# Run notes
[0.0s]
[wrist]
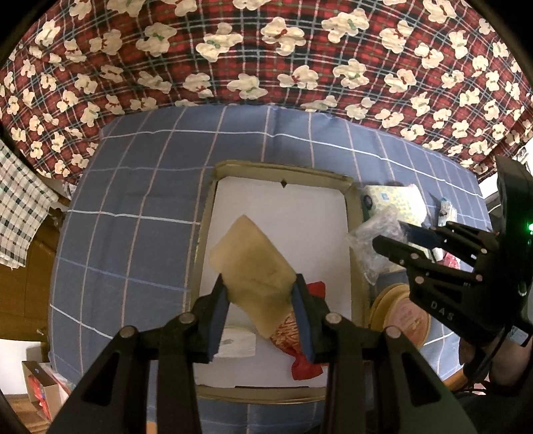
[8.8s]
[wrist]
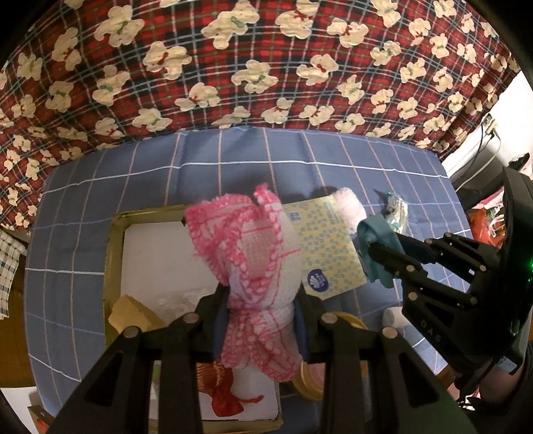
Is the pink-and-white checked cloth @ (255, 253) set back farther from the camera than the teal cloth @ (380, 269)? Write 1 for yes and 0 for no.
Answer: 0
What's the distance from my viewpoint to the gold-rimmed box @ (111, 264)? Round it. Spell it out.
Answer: twenty-one centimetres
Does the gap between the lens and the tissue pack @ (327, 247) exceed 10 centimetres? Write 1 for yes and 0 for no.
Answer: 1
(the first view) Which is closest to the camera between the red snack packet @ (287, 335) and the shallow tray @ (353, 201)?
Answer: the red snack packet
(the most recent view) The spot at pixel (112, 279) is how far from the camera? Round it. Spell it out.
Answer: twenty centimetres
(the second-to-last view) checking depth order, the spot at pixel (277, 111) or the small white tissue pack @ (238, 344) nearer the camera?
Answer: the small white tissue pack @ (238, 344)
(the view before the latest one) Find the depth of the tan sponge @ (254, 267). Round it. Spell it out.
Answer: eleven centimetres
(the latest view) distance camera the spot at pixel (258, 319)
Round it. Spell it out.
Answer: nine centimetres
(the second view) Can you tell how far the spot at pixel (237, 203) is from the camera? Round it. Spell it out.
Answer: ten centimetres
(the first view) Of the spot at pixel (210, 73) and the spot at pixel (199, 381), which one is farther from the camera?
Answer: the spot at pixel (210, 73)
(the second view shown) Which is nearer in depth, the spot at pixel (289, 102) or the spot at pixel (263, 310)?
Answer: the spot at pixel (263, 310)
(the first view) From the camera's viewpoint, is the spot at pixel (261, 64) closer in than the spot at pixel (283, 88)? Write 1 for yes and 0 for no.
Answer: 1
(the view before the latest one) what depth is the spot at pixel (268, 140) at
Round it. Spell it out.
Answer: thirty-four centimetres
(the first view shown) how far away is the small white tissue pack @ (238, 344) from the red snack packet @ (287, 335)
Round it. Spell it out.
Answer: six centimetres
